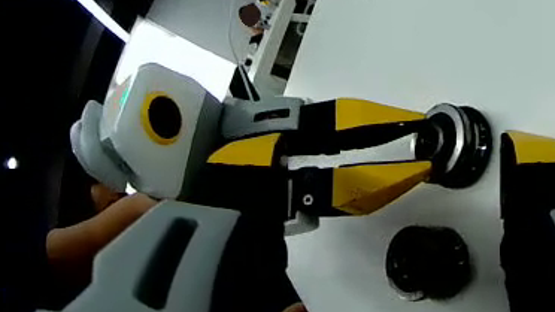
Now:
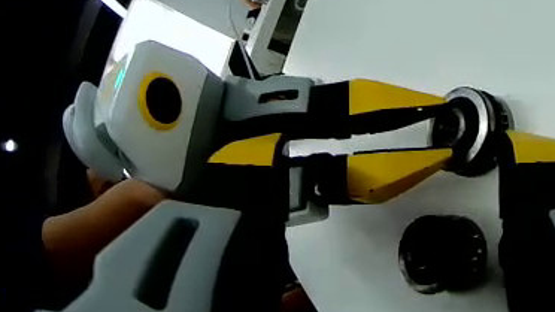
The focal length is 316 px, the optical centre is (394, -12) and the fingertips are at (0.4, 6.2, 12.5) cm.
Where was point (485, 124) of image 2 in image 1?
[461, 138]
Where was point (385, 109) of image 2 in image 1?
[369, 125]
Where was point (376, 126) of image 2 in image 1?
[362, 141]
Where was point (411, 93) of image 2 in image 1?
[393, 110]
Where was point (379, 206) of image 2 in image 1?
[366, 218]
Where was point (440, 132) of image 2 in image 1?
[422, 145]
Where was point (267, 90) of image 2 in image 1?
[262, 109]
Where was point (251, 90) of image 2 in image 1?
[247, 109]
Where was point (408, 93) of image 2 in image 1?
[390, 110]
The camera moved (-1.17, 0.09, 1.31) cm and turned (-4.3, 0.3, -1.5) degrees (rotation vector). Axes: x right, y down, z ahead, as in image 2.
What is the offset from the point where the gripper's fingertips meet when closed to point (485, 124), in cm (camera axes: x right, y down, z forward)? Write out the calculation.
Match in image 1: (461, 138)
Lens distortion: too large to triangulate
Estimated depth ≈ 12.3 cm
Right of the camera ≈ 3.9 cm
Down from the camera ≈ 5.9 cm
From the fingertips = (right, down, depth) - fingertips = (3.9, 5.9, 12.3) - (0.4, 6.2, 12.5) = (3.5, -0.3, -0.2) cm
Between the fingers? maybe
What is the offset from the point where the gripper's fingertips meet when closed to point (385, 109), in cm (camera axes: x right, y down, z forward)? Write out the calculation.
Match in image 1: (369, 125)
Lens distortion: too large to triangulate
Estimated depth ≈ 14.1 cm
Right of the camera ≈ -0.4 cm
Down from the camera ≈ 5.7 cm
From the fingertips = (right, down, depth) - fingertips = (-0.4, 5.7, 14.1) - (0.4, 6.2, 12.5) = (-0.8, -0.5, 1.6) cm
Between the fingers? no
